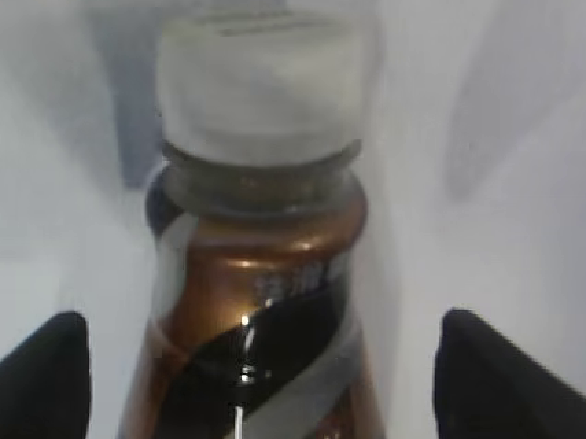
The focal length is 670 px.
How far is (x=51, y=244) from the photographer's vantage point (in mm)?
150

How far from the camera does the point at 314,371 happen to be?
11.2 centimetres

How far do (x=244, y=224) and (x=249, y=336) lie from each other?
19 millimetres

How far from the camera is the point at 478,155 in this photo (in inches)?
5.49

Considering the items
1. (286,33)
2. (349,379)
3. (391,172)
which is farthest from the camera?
(391,172)

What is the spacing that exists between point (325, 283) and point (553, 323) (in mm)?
79

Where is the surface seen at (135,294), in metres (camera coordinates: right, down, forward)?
(-0.037, 0.018, 0.157)

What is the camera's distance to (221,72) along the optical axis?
3.65 inches

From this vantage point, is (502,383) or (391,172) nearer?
(502,383)

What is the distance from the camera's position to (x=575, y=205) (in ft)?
0.478

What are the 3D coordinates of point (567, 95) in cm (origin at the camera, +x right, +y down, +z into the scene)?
(5.2, -2.4, 13.3)

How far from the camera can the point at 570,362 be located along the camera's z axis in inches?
6.64

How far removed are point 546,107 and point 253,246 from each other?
69 millimetres

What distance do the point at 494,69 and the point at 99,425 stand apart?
5.20 inches

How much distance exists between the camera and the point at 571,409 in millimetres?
89

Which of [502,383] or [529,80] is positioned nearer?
[502,383]

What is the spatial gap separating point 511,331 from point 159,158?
0.091 metres

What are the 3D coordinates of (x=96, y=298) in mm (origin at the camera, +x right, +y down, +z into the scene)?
(-46, 19, 158)

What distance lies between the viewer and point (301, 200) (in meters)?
0.100

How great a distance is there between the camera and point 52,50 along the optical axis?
0.416 feet

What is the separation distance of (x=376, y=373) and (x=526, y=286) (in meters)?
0.042

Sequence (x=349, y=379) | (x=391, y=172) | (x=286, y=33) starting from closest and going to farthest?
(x=286, y=33) < (x=349, y=379) < (x=391, y=172)

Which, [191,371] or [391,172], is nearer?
[191,371]
